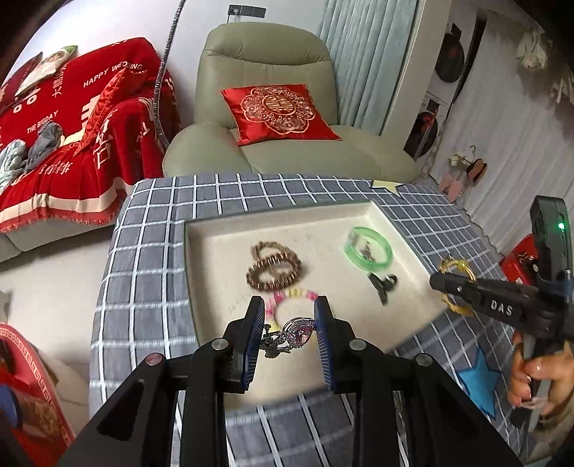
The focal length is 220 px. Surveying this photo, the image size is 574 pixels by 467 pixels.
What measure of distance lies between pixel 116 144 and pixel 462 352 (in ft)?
3.236

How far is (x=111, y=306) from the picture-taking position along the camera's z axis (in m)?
0.179

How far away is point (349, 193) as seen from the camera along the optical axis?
413 mm

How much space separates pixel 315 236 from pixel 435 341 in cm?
22.2

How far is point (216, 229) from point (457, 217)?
1.888 feet

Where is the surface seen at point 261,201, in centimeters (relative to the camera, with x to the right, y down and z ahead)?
(-4.5, -7.1, 34.8)

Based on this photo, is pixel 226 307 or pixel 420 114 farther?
pixel 420 114

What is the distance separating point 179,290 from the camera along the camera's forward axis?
0.220 meters

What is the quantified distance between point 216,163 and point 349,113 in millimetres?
967

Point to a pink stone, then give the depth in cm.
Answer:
(294, 336), 12.3 cm

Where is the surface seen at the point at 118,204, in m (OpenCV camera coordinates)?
(-0.621, -0.150, 0.618)

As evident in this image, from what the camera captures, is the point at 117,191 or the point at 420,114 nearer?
the point at 117,191

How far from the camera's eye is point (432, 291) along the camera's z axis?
0.256 metres

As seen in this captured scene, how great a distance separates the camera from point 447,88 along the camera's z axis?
1.212 metres

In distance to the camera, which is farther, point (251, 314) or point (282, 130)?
point (282, 130)

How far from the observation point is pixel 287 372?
0.597 feet

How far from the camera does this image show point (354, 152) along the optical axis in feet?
2.527

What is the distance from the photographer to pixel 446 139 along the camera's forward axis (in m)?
1.724
